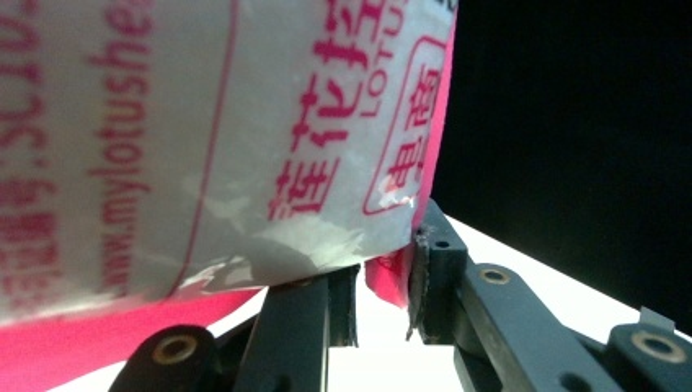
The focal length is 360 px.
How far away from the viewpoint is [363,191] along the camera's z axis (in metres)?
0.062

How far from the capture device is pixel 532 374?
4.8 centimetres

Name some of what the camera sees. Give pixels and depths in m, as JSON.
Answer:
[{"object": "bag", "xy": [203, 139], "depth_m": 0.042}]

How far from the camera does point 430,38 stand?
0.173ft

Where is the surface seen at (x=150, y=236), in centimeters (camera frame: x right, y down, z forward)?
(-2.6, 0.5, 4.7)

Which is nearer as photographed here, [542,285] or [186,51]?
[186,51]

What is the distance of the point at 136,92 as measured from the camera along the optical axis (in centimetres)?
3.6

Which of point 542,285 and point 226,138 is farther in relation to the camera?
point 542,285

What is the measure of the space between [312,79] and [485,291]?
50 mm

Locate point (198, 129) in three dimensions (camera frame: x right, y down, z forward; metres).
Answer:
(-0.017, -0.008, 0.041)

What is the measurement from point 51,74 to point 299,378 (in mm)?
45

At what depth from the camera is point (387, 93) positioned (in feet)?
0.173

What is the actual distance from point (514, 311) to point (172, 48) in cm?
6.4

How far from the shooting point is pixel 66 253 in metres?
0.042

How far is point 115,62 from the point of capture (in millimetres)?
34

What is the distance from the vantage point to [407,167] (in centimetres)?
6.6

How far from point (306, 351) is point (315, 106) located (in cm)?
3.6

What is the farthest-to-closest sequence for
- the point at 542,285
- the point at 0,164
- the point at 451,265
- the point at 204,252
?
the point at 542,285
the point at 451,265
the point at 204,252
the point at 0,164
